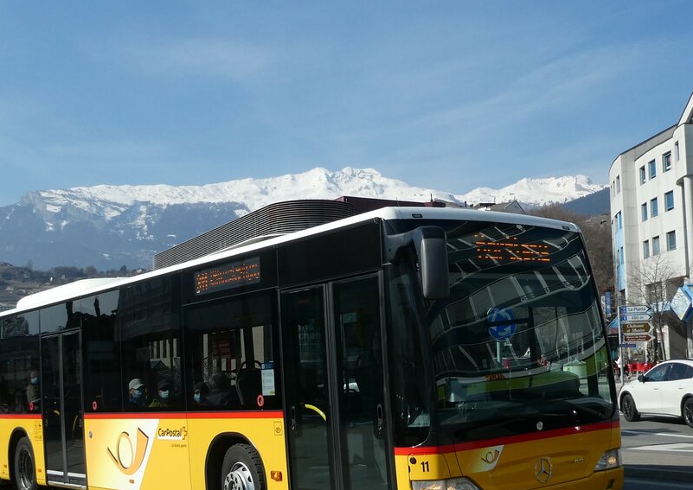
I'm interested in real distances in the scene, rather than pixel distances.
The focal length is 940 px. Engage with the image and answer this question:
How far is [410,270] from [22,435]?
30.6ft

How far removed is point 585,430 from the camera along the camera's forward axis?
27.2ft

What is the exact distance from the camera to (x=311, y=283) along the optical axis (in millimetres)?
8628

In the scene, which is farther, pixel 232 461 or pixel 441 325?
pixel 232 461

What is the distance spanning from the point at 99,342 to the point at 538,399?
257 inches

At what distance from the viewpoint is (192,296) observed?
10.3m

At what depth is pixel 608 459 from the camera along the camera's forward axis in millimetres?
8476

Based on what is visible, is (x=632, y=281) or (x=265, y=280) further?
(x=632, y=281)

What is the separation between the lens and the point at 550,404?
8087 millimetres

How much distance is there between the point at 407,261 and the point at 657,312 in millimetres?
53608

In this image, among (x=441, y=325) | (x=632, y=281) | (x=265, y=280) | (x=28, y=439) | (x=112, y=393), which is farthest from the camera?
(x=632, y=281)

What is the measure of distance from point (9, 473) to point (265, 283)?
26.9 ft

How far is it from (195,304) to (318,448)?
2644 mm

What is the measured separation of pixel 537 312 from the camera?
8.27m

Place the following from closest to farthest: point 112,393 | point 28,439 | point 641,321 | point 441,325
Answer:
point 441,325, point 112,393, point 28,439, point 641,321

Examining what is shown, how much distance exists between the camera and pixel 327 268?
8.45m

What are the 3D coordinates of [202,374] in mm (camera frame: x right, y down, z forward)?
(-1540, 1392, 10024)

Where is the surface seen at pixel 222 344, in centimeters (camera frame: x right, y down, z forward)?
(-128, 103, 968)

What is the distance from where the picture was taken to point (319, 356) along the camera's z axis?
27.6 feet

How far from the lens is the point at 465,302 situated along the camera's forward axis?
787cm

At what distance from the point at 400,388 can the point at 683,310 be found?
6176 centimetres

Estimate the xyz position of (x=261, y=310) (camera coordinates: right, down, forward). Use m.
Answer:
(-0.83, 0.64, 9.20)

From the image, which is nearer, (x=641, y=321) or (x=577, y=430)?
(x=577, y=430)
